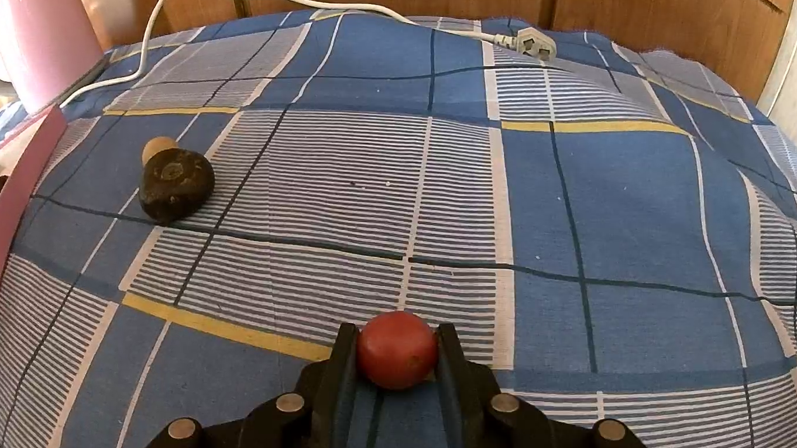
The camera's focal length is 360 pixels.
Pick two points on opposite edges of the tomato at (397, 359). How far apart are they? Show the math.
Physical size ~ 2.5 cm
Edges: (397, 311), (397, 389)
Size in pixels = 389 - 311 = 78 px
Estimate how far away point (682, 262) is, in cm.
14.1
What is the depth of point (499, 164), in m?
0.18
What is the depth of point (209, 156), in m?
0.20
